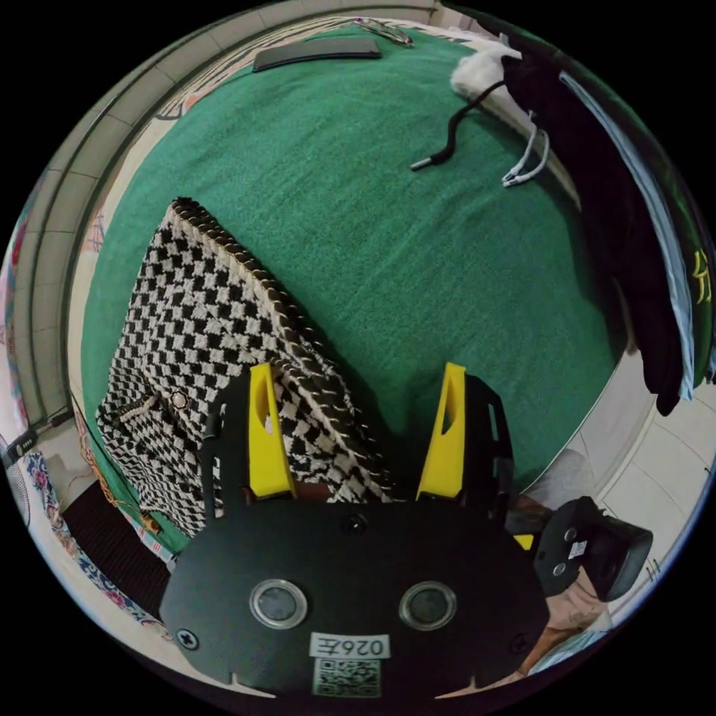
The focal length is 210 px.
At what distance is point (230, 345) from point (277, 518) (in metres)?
0.151

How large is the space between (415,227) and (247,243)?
0.138 metres

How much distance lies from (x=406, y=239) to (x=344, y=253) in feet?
0.164

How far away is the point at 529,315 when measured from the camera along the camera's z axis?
0.152 m

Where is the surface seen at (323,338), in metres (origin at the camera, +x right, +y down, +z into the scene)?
(-0.029, -0.021, 0.161)

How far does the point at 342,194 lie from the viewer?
0.440ft

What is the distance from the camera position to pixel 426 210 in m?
0.137

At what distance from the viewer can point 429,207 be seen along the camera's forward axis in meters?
0.136

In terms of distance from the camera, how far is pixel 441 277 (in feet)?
0.489

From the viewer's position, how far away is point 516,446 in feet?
0.585

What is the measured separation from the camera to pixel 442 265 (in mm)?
147

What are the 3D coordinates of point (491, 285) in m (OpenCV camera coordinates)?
(0.109, -0.067, 0.148)

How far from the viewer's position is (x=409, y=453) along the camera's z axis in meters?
0.180

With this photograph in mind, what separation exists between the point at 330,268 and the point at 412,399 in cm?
12.3

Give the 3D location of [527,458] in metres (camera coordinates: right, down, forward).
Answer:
(0.192, 0.107, 0.181)

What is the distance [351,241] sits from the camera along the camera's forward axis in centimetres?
14.4

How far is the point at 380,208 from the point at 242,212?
4.68 inches

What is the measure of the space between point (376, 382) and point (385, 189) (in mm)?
158
